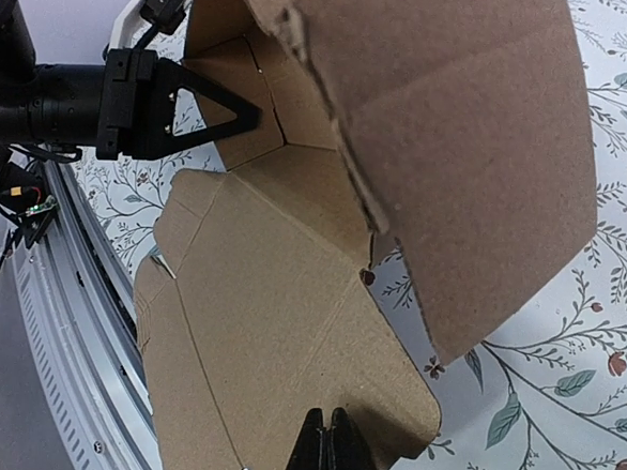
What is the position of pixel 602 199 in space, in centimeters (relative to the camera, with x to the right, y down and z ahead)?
(16.8, -2.1, 16.5)

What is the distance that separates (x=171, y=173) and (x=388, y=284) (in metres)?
0.224

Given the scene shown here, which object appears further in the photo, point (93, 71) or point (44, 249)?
point (44, 249)

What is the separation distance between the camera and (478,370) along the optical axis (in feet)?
0.534

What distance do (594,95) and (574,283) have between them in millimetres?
139

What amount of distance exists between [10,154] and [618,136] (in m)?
0.657

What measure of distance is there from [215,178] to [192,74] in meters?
0.079

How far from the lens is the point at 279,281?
166mm

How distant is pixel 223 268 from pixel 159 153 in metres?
0.083

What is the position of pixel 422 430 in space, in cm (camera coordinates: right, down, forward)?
(3.2, 5.7, 9.3)

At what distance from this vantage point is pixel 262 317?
0.165 m

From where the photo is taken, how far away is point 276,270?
0.563ft

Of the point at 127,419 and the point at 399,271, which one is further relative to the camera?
the point at 127,419

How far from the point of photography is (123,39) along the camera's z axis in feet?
0.625

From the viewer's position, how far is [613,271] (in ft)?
0.491

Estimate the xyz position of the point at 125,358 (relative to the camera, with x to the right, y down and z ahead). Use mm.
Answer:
(-149, 97, 251)

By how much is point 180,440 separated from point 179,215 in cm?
16.4

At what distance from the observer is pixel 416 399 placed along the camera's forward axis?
0.099m

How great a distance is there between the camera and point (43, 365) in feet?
0.956

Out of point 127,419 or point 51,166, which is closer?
point 127,419

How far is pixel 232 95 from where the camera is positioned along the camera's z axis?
0.225 meters

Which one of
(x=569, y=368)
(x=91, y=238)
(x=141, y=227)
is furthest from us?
(x=91, y=238)

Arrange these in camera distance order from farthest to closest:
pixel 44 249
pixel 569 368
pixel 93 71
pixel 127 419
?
pixel 44 249
pixel 127 419
pixel 93 71
pixel 569 368
